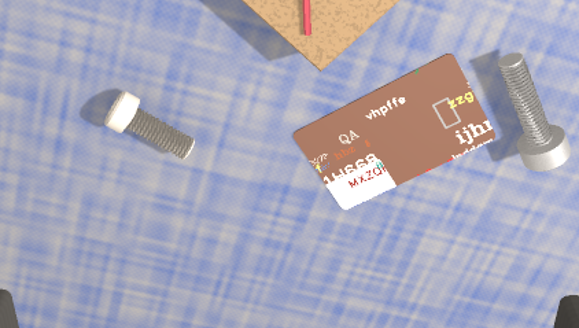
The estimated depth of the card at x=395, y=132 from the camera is 39 centimeters.
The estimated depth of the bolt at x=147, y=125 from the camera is 37 centimeters.
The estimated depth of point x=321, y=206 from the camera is 41 centimeters.
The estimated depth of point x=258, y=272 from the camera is 44 centimeters.
